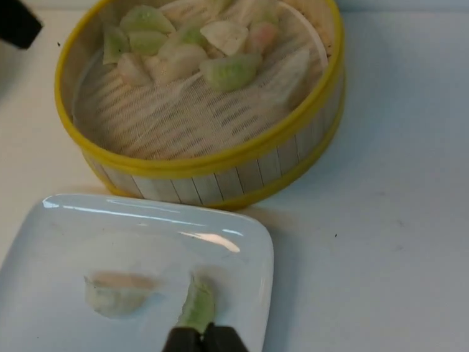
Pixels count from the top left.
Operator: Based on the image, is the pale pleated crescent dumpling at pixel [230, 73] less than 7.2 cm across? Reply YES or NO.
Robot: YES
Operator: Could you work out how the basket at pixel [224, 179] must move to reach the pale pleated crescent dumpling at pixel [230, 73], in terms of the camera's left/right, up/down and forward/back?
Robot: right by 0.9 cm / up by 10.1 cm / forward by 5.7 cm
